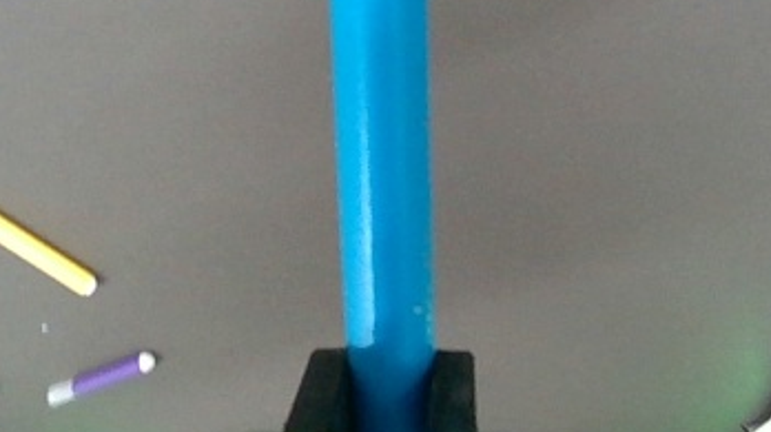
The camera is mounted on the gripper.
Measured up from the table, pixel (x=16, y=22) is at 0.000 metres.
